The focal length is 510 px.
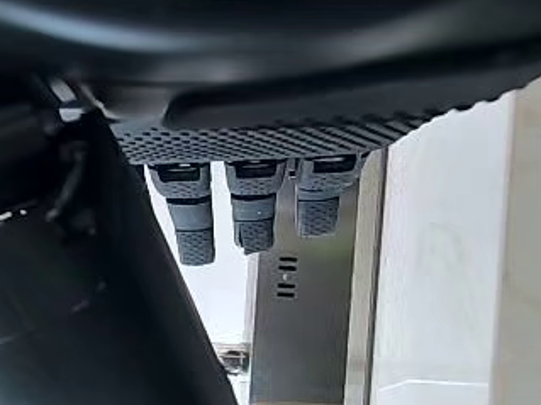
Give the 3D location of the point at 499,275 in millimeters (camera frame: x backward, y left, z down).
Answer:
(-160, -66, 22)

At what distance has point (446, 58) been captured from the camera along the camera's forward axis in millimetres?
59

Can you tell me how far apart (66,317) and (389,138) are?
5.7 cm

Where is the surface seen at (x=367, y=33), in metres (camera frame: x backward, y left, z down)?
(-0.055, -0.009, -0.016)

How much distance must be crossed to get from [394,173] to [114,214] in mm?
196

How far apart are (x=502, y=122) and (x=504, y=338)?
63mm

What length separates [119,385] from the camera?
0.191 ft

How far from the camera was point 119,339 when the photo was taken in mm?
57

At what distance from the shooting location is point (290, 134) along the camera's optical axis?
0.270 ft

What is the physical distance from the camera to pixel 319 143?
0.293 feet

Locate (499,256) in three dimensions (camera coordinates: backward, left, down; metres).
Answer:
(-0.161, -0.066, 0.017)

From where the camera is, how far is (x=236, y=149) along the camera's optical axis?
0.300 feet

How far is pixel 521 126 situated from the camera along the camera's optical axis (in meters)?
0.17

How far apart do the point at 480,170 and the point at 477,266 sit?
0.099 feet

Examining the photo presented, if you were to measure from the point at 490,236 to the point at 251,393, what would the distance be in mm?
404

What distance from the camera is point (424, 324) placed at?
0.639 ft

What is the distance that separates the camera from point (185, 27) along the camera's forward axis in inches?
2.03

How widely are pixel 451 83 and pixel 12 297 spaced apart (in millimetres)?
54
